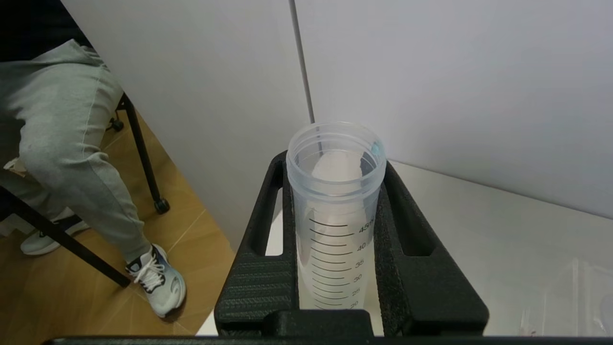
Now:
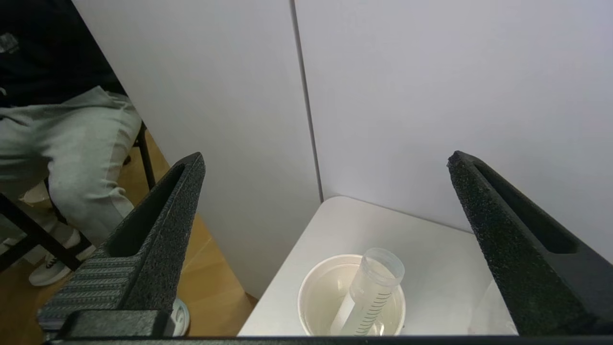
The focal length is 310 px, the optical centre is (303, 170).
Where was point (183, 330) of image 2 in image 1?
[178, 302]
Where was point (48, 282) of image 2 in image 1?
[41, 251]
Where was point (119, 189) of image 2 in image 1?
[100, 154]
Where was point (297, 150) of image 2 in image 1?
[280, 90]
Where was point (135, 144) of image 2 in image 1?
[120, 107]
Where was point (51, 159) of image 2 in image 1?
[24, 122]
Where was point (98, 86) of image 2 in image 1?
[72, 39]
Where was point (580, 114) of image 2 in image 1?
out of view
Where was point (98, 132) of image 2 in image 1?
[74, 91]
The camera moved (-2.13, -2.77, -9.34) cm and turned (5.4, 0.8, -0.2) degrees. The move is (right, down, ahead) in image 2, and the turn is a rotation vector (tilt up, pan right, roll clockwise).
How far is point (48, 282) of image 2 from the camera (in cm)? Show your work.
In image 1: (41, 251)
Lens distortion: small
With the camera's turn undone = (41, 251) rotated by (-5.4, -0.8, 0.2) degrees = (25, 283)
Disparity in x = 25 − 48 = -23 px
Pixels from centre = 25 − 303 = -278 px
Depth = (focal length × move right − pixels from centre × move ahead) ÷ disparity = (310 × (-2.13) − (-278) × (-9.34)) ÷ (-23) = (-660.3 − 2596.52) ÷ (-23) = -3256.82 ÷ (-23) = 141.6 cm
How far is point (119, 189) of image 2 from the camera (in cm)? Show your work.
In image 1: (100, 154)
Lens distortion: small
With the camera's turn undone = (100, 154) rotated by (-5.4, -0.8, 0.2) degrees = (94, 183)
Disparity in x = 94 − 119 = -25 px
Pixels from centre = 94 − 303 = -209 px
Depth = (focal length × move right − pixels from centre × move ahead) ÷ disparity = (310 × (-2.13) − (-209) × (-9.34)) ÷ (-25) = (-660.3 − 1952.06) ÷ (-25) = -2612.36 ÷ (-25) = 104.5 cm
